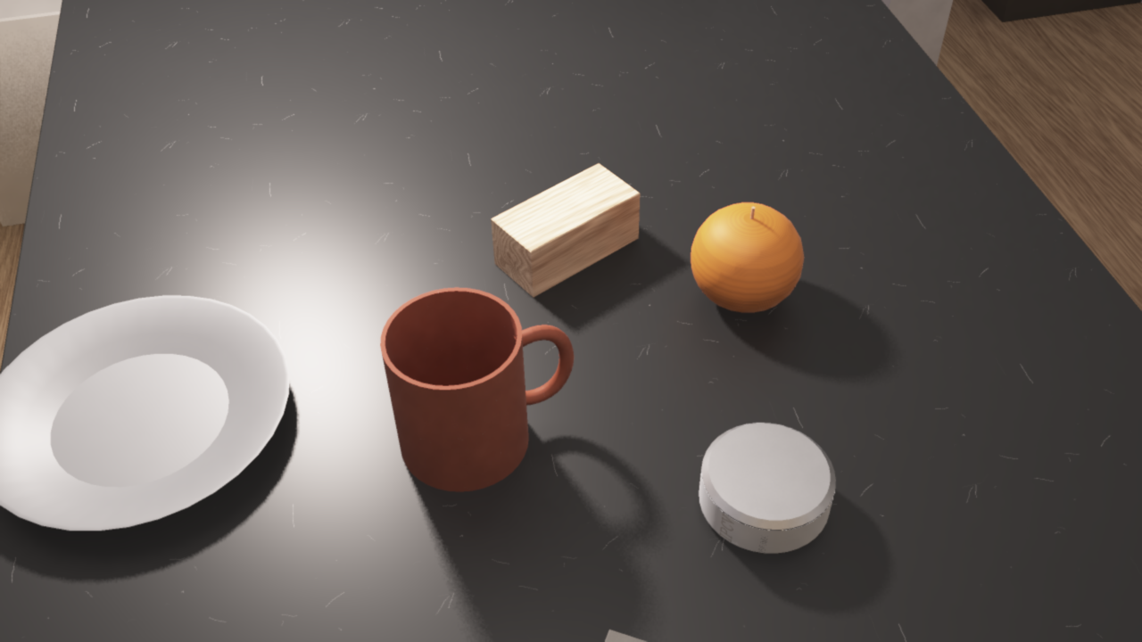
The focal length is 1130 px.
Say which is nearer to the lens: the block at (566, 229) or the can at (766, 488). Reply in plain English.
Of the block at (566, 229) and the can at (766, 488), the lower depth value goes to the can.
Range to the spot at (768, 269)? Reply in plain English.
Relative to the camera, the spot at (768, 269) sits at a depth of 820 mm.
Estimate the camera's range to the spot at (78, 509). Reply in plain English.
The camera sees the spot at (78, 509) at a depth of 735 mm.
